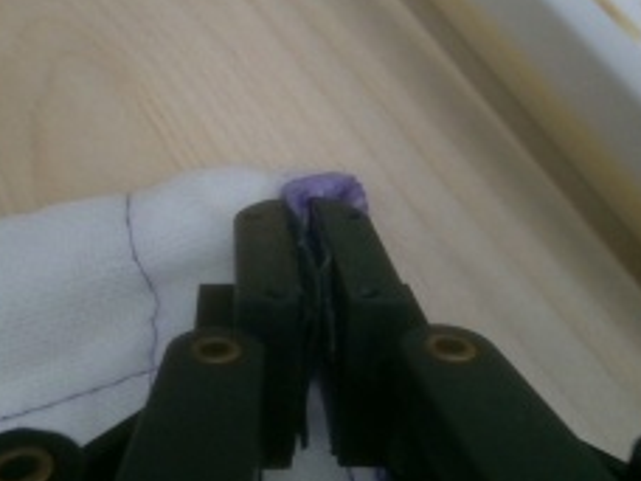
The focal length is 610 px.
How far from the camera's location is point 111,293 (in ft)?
0.314

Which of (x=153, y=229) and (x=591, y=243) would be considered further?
(x=591, y=243)

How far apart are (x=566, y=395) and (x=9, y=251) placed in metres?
0.104

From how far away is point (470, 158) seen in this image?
12.8 centimetres

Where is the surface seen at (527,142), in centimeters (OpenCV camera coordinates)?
(4.1, -2.0, 12.9)

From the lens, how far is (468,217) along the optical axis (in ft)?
0.408

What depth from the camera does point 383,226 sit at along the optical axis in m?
0.123

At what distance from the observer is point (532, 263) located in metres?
0.123

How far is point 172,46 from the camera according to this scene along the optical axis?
131 mm

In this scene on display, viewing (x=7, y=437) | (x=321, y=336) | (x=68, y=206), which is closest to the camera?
(x=7, y=437)

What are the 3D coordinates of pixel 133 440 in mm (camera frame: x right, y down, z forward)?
(-17, 18, 54)

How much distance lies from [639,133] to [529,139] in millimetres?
23

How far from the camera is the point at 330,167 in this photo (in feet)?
0.413

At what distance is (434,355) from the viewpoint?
0.070m

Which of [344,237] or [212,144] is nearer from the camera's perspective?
[344,237]

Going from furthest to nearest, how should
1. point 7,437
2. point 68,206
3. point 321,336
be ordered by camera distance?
point 68,206 > point 321,336 > point 7,437

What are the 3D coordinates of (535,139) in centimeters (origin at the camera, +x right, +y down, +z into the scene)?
(4.3, -2.1, 12.9)

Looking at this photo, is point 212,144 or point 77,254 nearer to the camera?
point 77,254

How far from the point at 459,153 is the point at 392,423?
2.68 inches

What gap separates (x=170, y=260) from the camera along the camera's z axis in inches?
3.89

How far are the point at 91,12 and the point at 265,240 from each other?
0.082 meters

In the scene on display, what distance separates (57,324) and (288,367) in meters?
0.041

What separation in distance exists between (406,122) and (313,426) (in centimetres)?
6.6
